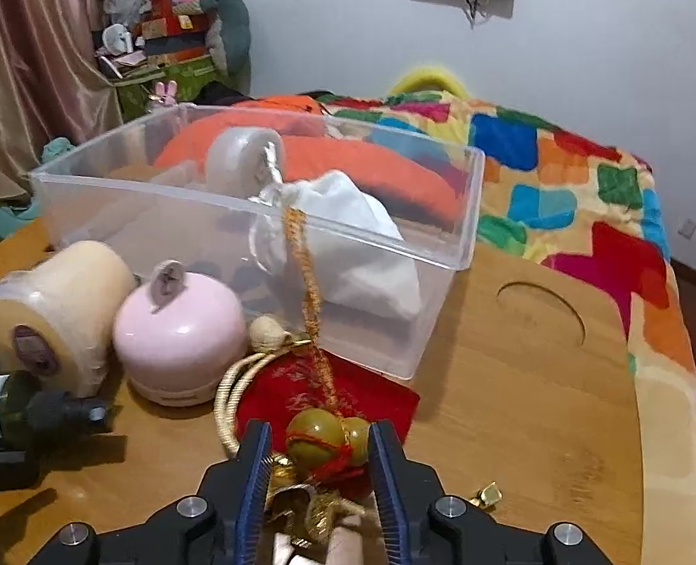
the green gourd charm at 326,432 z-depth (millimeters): 108
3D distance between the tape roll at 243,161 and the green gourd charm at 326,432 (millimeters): 206
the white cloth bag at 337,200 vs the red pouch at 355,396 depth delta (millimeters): 37
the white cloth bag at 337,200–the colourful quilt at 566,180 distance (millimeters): 625
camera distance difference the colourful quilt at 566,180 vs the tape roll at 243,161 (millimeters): 386
